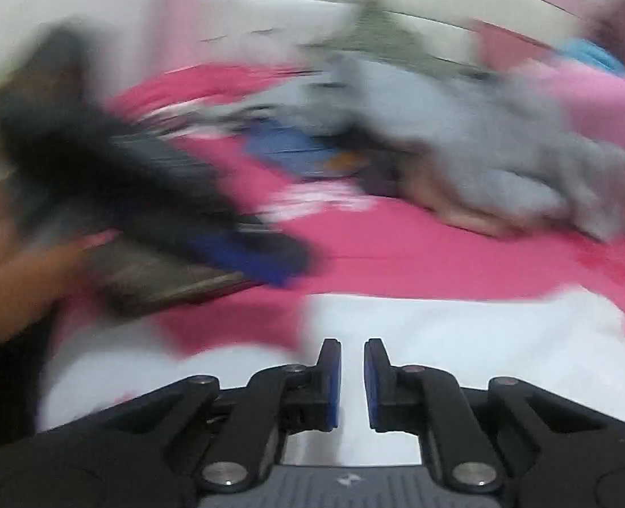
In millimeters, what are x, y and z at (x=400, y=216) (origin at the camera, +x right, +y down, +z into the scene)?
(91, -39, 433)

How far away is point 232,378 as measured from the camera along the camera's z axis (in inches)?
8.91

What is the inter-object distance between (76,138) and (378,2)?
3.117 ft

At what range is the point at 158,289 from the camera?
0.262m

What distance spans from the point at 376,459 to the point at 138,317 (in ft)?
0.554

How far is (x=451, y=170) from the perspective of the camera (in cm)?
42.1

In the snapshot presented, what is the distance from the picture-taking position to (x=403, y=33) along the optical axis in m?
0.896

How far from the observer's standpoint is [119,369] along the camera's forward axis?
0.726ft

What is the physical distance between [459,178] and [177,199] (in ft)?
1.075

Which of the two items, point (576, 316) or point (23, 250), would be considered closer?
point (23, 250)

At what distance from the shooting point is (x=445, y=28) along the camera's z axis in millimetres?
1105

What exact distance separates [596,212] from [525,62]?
0.985 meters

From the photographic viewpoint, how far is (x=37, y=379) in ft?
0.675

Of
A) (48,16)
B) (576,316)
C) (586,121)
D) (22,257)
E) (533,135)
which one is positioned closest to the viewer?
(22,257)

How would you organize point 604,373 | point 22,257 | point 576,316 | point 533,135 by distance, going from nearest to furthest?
1. point 22,257
2. point 604,373
3. point 576,316
4. point 533,135

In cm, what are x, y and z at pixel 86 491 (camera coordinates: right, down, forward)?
(-3.4, 3.4, 4.8)

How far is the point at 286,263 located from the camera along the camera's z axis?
0.204 metres

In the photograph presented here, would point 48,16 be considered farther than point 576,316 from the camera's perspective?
Yes

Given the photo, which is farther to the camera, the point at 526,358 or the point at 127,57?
the point at 127,57

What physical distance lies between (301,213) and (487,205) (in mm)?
195

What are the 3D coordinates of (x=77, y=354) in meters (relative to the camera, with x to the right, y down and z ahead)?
(-0.144, 0.061, 0.225)

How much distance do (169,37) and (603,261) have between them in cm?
102.6

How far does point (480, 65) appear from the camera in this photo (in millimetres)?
1143
